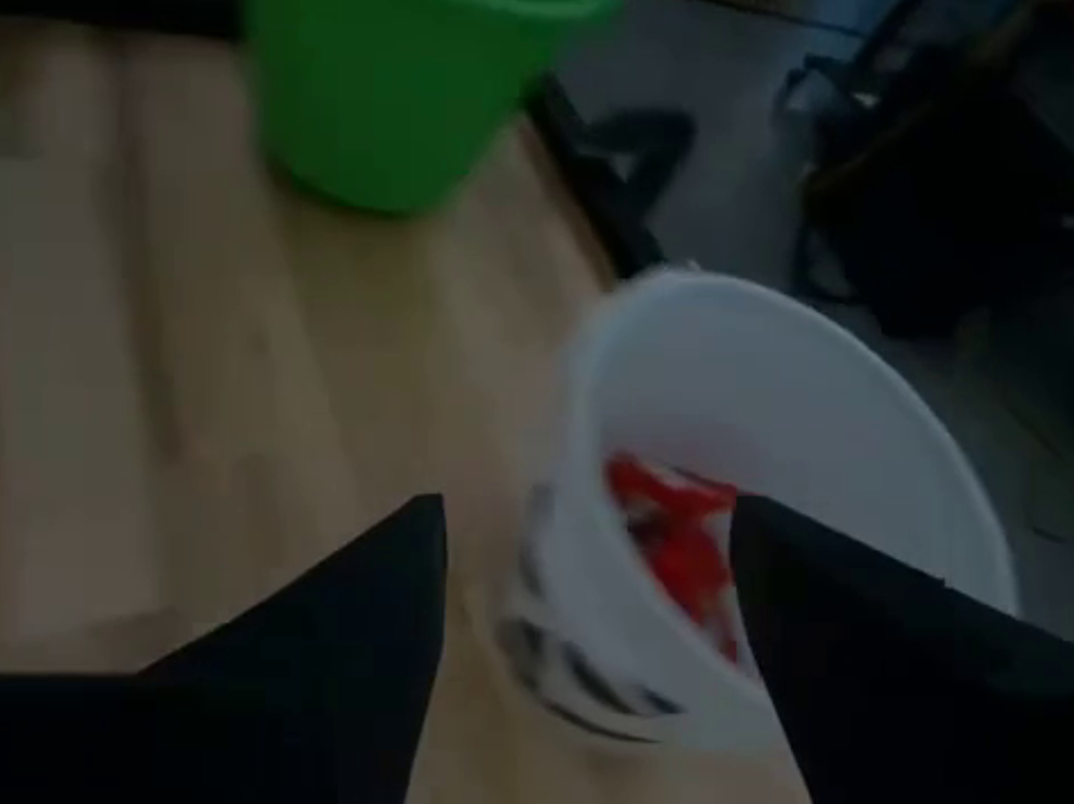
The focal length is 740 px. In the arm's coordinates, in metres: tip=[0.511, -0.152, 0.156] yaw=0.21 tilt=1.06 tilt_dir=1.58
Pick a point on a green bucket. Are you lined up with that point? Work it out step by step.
Green bucket: at (395, 69)
Going straight down, the gripper lands at: (378, 763)
Gap right in the image ≈ -0.042 m, after correcting for the viewing angle (in raw pixels, the point is right of the landing spot)
Gap up in the image ≈ 0.220 m
Image right, in the arm's axes = (cos(yaw), sin(yaw)) = (cos(0.21), sin(0.21)) = (0.978, 0.208)
Image up, in the arm's axes = (-sin(yaw), cos(yaw)) = (-0.208, 0.978)
Move = gap right × image right + gap up × image up = -0.042 × (0.978, 0.208) + 0.220 × (-0.208, 0.978) = (-0.087, 0.206) m
New position = tip + move = (0.511, -0.152) + (-0.087, 0.206) = (0.424, 0.054) m
Distance to move = √((-0.087)² + 0.206²) = 0.224 m
Lined up (within 0.02 m)? 0.224 ≥ 0.02, so no
